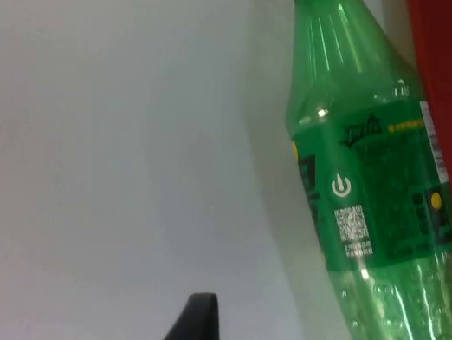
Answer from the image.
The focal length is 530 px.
the green label, width
In centimeters, please.
5.6
